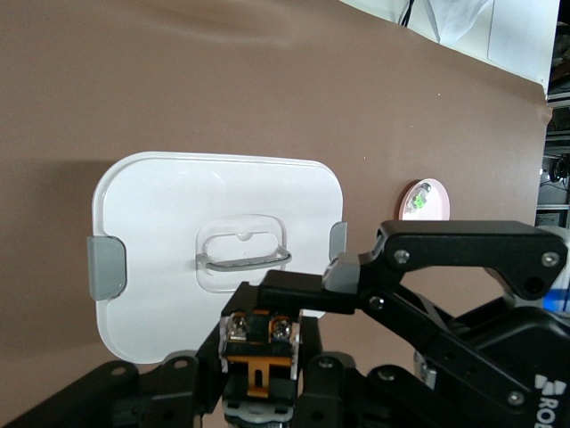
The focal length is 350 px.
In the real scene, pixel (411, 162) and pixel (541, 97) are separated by 26.7 inches, point to point.
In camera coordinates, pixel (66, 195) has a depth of 17.8 inches.
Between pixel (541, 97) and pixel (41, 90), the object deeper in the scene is pixel (541, 97).
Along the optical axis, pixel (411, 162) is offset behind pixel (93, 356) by 12.7 inches.
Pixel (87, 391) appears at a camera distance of 4.0 inches.
